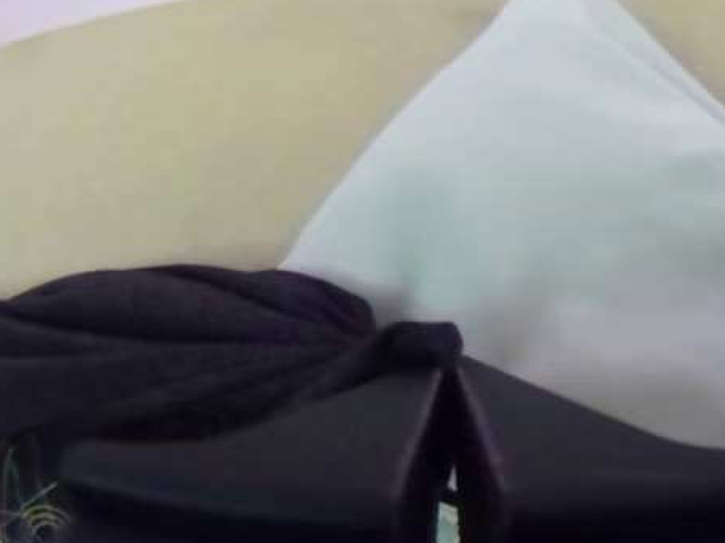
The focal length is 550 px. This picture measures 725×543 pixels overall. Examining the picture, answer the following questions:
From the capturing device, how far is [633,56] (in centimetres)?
15.0

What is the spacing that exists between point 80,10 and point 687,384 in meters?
0.55

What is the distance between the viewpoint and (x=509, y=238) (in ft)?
0.45

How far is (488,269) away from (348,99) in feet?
0.47

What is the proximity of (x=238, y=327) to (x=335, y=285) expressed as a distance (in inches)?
1.59

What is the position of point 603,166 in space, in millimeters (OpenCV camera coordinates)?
(63, -28, 133)

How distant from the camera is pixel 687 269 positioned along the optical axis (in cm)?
12.0

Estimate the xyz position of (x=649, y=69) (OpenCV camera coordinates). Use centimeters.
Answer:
(8.9, -6.4, 14.7)

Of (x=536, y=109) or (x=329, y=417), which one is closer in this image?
(x=329, y=417)

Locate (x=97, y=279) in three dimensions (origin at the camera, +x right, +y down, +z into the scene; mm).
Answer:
(-107, 5, 203)

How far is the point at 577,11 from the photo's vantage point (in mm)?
162

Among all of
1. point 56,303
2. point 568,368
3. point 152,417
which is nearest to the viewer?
point 568,368

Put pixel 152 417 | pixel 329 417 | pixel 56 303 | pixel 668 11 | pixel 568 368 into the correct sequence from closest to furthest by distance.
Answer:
pixel 329 417 → pixel 568 368 → pixel 152 417 → pixel 56 303 → pixel 668 11

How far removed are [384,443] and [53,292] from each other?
7.96 inches

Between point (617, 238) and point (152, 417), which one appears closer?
point (617, 238)

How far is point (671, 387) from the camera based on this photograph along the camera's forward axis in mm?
113

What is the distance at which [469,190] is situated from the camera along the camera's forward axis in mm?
144

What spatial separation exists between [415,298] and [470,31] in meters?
0.17

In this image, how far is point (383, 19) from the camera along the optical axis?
0.870ft

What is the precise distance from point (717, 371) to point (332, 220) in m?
0.11

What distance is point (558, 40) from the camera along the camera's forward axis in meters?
0.15

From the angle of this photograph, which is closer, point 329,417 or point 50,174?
point 329,417

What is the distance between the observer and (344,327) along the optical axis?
155mm
